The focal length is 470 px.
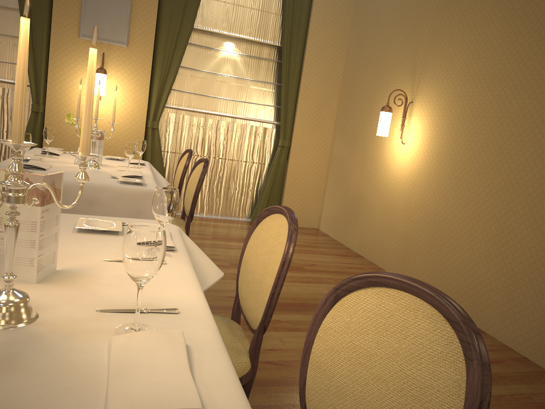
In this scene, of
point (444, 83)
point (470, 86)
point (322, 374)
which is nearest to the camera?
point (322, 374)

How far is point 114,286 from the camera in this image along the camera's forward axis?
1237 millimetres

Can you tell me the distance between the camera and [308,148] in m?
6.23

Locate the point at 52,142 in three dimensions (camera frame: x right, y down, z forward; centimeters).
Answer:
(-248, -69, 532)

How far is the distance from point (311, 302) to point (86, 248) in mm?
2285

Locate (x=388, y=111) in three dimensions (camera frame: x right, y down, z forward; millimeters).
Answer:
(1102, -884, 4494)

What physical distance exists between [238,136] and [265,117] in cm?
45

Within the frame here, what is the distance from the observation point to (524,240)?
3.21 metres

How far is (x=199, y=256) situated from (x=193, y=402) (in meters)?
1.32

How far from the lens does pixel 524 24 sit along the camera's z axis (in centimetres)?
338

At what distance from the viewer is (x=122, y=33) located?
5.30 metres

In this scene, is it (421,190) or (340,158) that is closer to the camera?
(421,190)

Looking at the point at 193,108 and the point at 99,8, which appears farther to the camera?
the point at 193,108

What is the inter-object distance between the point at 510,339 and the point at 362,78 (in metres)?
3.47

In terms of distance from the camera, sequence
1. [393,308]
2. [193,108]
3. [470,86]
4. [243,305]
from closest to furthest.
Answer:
1. [393,308]
2. [243,305]
3. [470,86]
4. [193,108]

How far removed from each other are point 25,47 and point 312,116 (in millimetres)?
5430

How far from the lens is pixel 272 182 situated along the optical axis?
6192mm

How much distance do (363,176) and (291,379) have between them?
3.40 m

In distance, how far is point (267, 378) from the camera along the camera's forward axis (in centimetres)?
236

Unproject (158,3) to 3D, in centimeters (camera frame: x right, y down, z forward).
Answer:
(-132, -232, 545)

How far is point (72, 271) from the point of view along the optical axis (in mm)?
1301

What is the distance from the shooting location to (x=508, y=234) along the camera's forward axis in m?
3.35

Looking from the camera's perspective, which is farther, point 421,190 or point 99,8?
point 99,8
